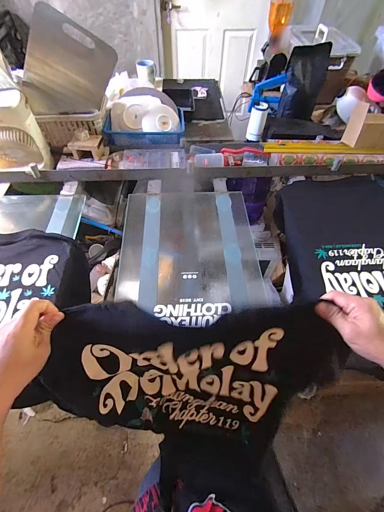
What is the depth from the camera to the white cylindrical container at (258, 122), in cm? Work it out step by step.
Opposite edges: (261, 102), (252, 141)
True size parallel to the image plane ≈ 16.4 cm
Size in pixels = √((261 - 252)² + (141 - 102)²) = 40 px
Focal length ≈ 260 px
Distance from the camera = focal length · true size / size in pixels = 260 · 16.4 / 40 = 106.6 cm
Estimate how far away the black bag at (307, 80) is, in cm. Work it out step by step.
Opposite edges: (312, 44), (296, 119)
True size parallel to the image plane ≈ 31.2 cm
Size in pixels = √((312 - 296)² + (119 - 44)²) = 77 px
Distance from the camera = focal length · true size / size in pixels = 260 · 31.2 / 77 = 105.4 cm
